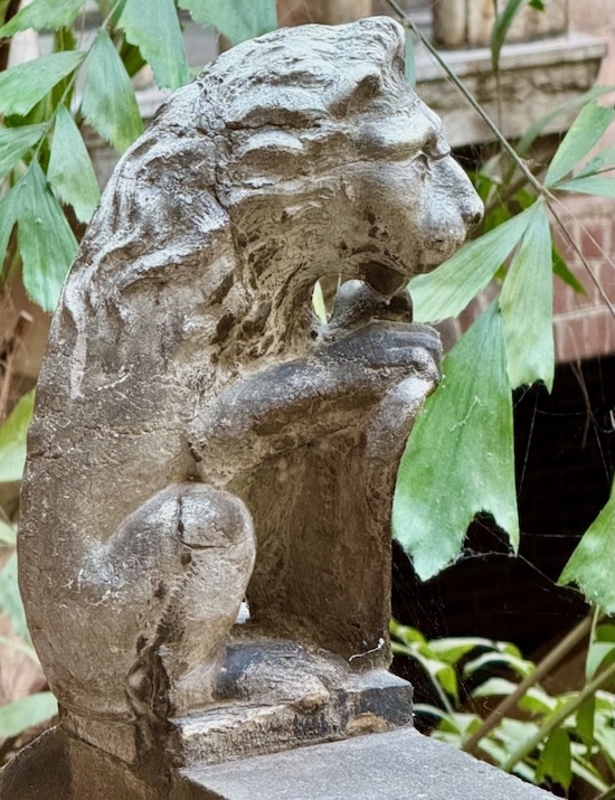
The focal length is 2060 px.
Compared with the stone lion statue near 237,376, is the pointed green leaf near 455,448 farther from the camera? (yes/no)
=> Yes.
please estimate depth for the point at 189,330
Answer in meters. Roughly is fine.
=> I'd say 1.29 meters.
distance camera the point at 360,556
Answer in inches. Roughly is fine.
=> Roughly 53 inches.
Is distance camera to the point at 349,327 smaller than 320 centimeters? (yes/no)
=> Yes.
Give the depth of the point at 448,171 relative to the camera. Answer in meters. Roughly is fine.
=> Maybe 1.33 meters.
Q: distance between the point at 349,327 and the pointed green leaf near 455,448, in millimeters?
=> ~216 millimeters
